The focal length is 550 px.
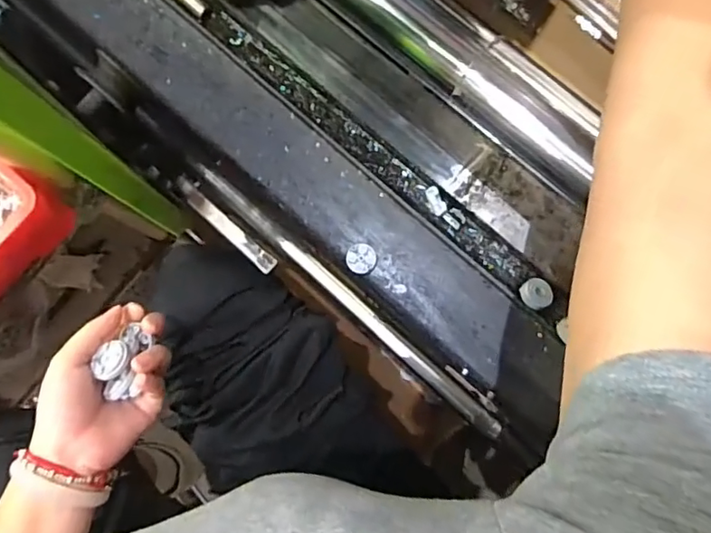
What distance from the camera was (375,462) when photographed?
1.714ft

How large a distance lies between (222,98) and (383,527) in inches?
18.85

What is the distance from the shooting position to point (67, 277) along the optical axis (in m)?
0.84

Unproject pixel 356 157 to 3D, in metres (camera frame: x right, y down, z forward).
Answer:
(0.001, -0.112, 0.566)

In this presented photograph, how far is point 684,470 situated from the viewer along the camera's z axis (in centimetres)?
17.1

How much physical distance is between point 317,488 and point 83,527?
20.0cm

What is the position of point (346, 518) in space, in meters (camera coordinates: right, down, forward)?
(-0.004, 0.117, 0.258)

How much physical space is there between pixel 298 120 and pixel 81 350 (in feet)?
1.02

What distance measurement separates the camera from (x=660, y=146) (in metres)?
0.24

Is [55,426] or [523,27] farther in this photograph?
[523,27]

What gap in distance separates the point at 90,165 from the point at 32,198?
17.7 cm

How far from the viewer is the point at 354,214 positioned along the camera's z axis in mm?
558

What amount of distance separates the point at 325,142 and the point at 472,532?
0.44 m

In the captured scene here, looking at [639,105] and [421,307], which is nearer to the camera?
[639,105]

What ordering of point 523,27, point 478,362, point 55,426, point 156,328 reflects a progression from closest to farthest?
point 55,426 → point 156,328 → point 478,362 → point 523,27

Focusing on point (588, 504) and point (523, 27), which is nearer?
point (588, 504)

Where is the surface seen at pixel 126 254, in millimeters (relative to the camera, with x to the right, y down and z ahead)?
(-360, -19, 868)

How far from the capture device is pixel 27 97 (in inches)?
12.18

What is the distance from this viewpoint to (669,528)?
0.531ft

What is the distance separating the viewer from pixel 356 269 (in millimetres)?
542

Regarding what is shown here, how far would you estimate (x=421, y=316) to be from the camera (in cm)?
54.3

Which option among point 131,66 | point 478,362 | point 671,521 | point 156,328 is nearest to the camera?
point 671,521

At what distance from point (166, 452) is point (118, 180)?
2.033ft
